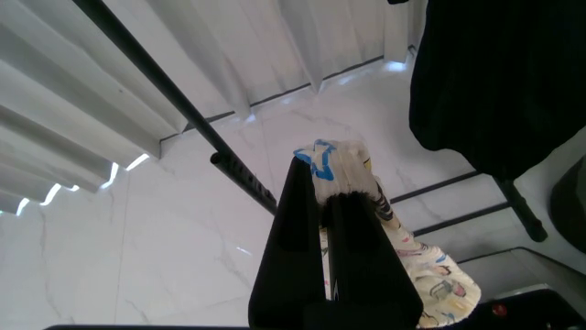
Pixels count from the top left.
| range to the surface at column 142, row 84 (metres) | 1.32 |
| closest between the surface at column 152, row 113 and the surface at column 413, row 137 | surface at column 413, row 137 |
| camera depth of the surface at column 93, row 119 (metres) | 1.30 |
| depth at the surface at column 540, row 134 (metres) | 0.56 |
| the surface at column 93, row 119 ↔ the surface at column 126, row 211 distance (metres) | 0.49 |
